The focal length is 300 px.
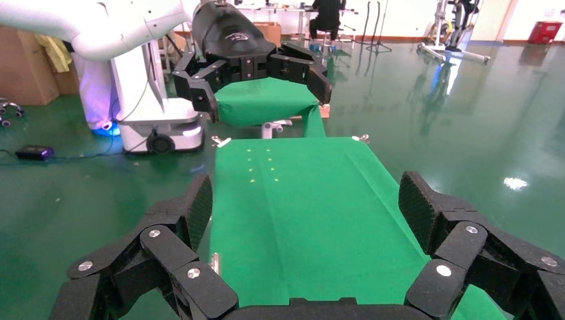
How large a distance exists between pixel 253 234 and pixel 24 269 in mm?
1075

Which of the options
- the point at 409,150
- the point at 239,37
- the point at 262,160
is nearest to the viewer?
the point at 239,37

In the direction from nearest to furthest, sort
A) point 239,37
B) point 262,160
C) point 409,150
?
point 239,37, point 262,160, point 409,150

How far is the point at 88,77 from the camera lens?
179.9cm

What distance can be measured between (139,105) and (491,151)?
235.6 centimetres

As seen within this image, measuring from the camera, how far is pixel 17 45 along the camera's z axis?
2.202m

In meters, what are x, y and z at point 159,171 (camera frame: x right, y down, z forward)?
(-0.710, 0.068, 1.739)

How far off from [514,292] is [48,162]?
2.255 m

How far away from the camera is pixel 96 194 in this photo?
1.556 meters

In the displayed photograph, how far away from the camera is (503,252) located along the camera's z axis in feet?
0.307

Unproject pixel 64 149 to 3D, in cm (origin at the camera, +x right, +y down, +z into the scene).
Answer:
(-140.5, -7.0, 192.9)

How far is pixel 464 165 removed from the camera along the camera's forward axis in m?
1.919

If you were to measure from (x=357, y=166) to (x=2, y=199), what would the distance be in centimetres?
175.9

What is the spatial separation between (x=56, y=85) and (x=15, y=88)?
275mm

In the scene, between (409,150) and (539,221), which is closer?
(539,221)

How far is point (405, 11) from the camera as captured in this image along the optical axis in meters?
4.448

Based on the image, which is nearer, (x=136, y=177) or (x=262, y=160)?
(x=262, y=160)

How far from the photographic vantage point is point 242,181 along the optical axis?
89.8 centimetres

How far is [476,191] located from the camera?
1.695m

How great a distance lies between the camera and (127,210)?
146.5 centimetres

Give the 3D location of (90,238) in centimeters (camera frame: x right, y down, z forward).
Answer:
(-84.6, 34.4, 131.3)

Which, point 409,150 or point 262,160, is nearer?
point 262,160

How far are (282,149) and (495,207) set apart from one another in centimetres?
130.1
